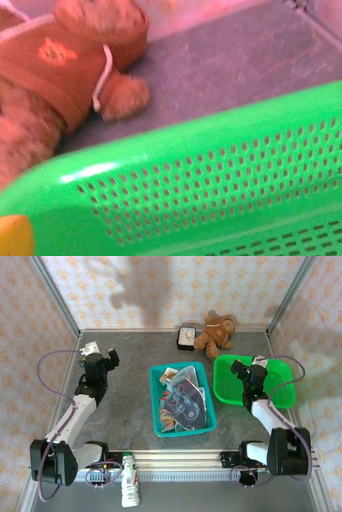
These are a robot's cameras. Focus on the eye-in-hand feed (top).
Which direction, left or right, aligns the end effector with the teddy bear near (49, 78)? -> Easy: left.
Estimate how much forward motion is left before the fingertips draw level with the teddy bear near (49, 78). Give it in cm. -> 22.8 cm or so.
